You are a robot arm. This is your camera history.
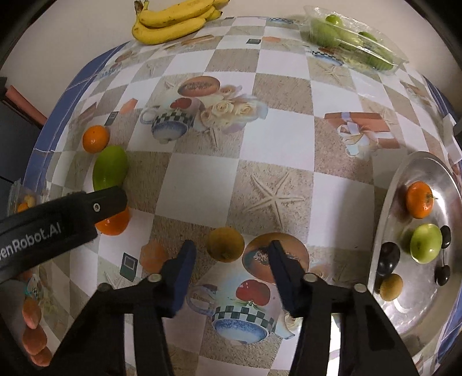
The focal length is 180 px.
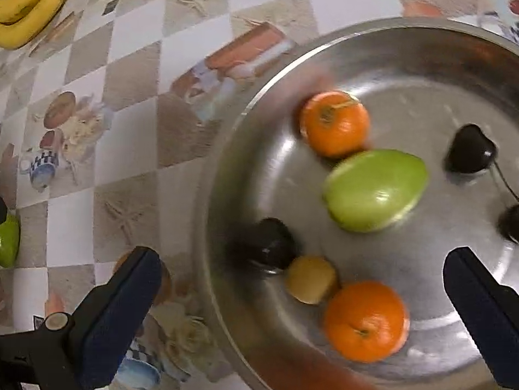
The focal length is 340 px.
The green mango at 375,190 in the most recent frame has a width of 5 cm.
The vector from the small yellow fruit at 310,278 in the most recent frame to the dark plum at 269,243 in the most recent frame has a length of 3 cm.
